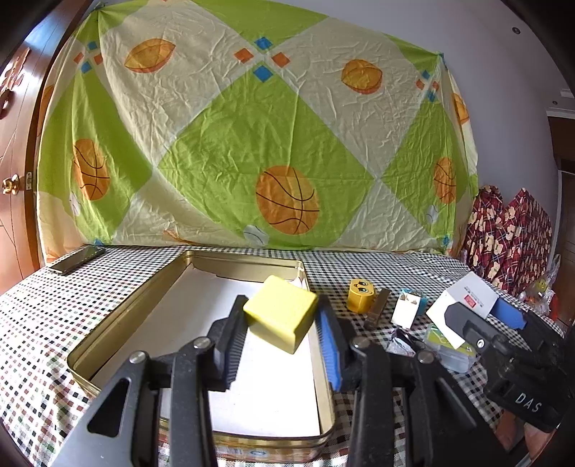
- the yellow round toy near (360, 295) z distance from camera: 29 centimeters.
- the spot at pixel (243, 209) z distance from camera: 48 centimeters.
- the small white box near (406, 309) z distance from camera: 25 centimeters.
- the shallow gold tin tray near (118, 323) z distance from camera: 16 centimeters.
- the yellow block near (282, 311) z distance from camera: 10 centimeters.
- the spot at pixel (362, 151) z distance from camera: 49 centimeters.
